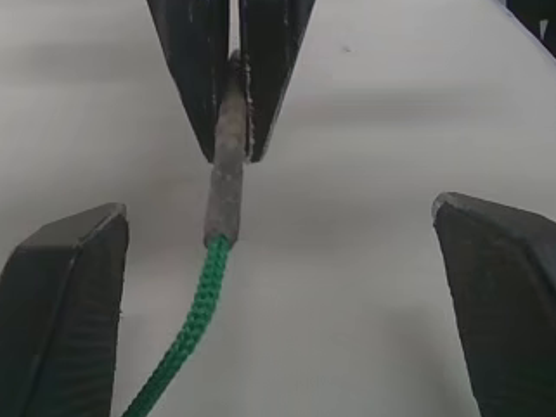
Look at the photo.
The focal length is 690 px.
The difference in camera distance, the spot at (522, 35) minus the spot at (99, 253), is 11.9 cm.
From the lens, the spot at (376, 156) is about 15.5 cm away.
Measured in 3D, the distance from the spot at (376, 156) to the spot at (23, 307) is 10.3 cm.
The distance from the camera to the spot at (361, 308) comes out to 12.3 cm.
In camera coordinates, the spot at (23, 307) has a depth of 6.6 cm.
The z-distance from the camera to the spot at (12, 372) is 6.1 cm.
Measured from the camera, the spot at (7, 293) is 6.8 cm away.
